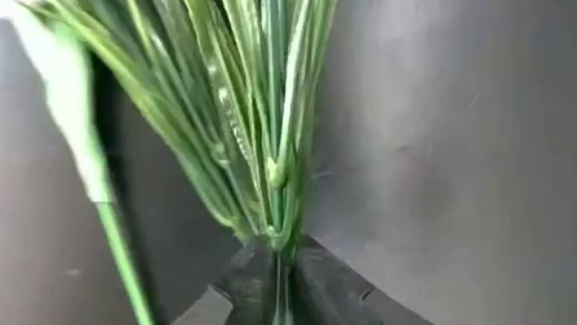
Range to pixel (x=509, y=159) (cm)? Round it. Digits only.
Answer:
16
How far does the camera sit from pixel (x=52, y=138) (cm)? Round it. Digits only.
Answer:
16
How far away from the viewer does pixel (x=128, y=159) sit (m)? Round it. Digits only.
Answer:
0.16
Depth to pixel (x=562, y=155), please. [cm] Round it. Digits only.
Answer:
15
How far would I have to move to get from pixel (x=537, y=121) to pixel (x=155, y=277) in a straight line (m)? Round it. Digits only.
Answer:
0.16
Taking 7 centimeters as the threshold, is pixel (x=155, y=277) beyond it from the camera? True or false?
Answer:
True
